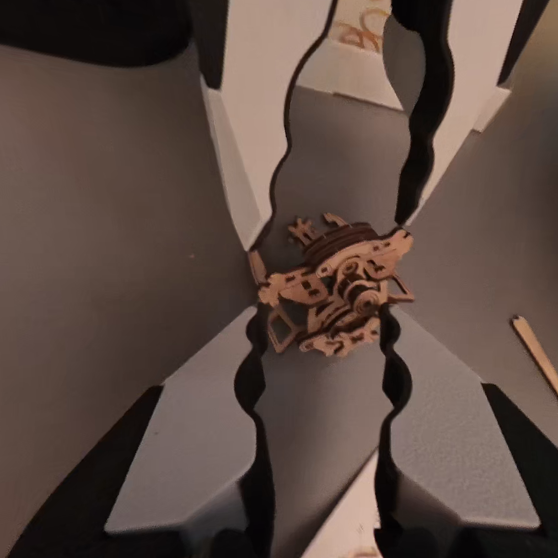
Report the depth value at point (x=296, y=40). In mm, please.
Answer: About 106 mm.
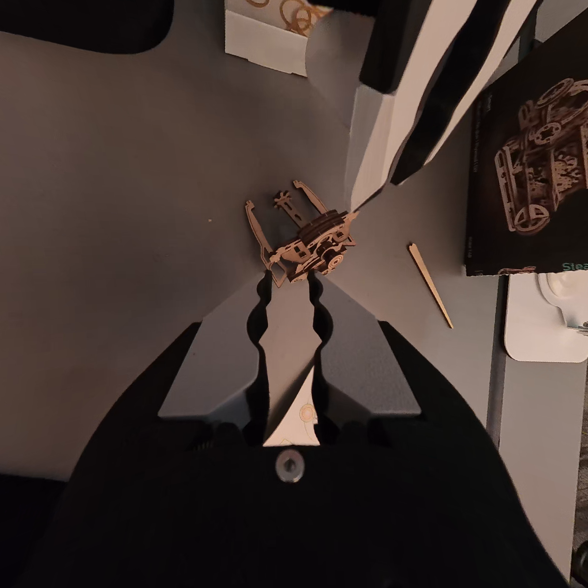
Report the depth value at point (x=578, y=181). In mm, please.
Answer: About 186 mm.
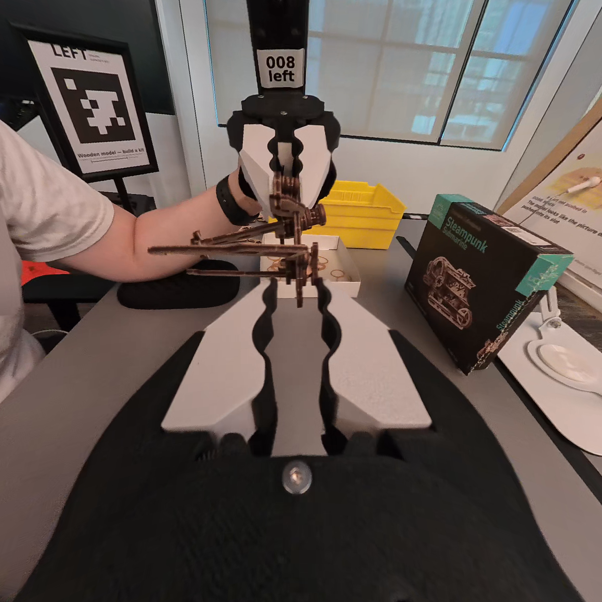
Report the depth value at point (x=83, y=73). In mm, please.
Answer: About 621 mm.
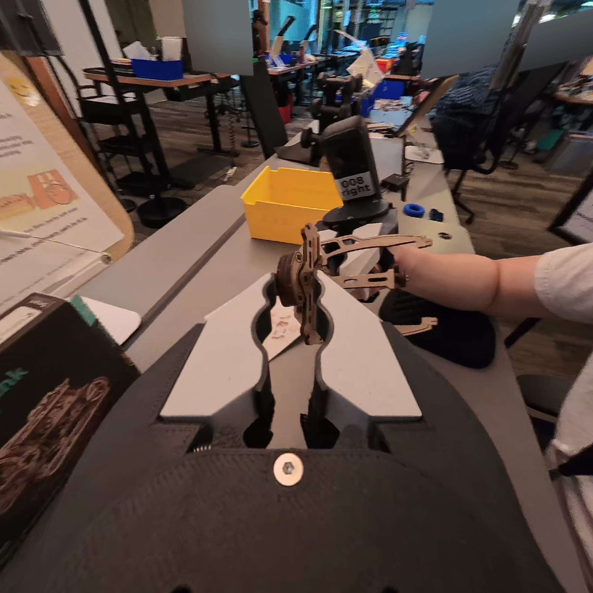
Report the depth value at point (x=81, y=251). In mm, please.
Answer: About 297 mm.
